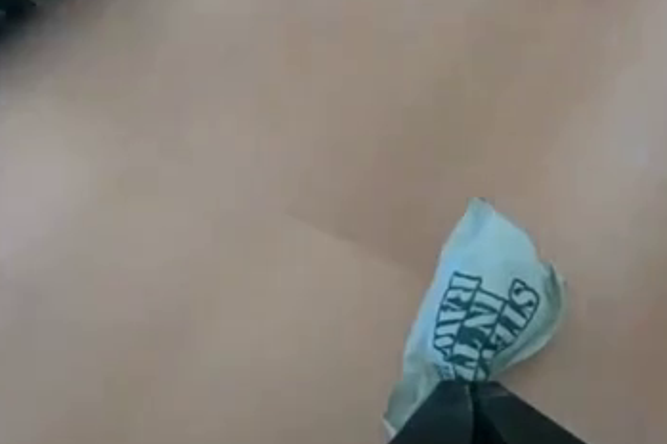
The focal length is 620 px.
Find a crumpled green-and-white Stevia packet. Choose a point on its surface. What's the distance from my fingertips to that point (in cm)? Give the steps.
Where the fingertips would meet: pixel (466, 406), depth ≈ 10.9 cm
Crumpled green-and-white Stevia packet: pixel (482, 320), depth ≈ 11.0 cm
Forward = object depth − fingertip depth = 11.0 − 10.9 = 0.1 cm
Right of the fingertips ≈ 0.3 cm
Down from the fingertips ≈ -1.5 cm
Total distance = √(forward² + right² + down²) = √(0.1² + 0.3² + (-1.5)²) = 1.5 cm
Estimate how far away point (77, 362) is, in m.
0.123
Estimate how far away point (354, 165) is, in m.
0.139
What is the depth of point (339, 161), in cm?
14.0
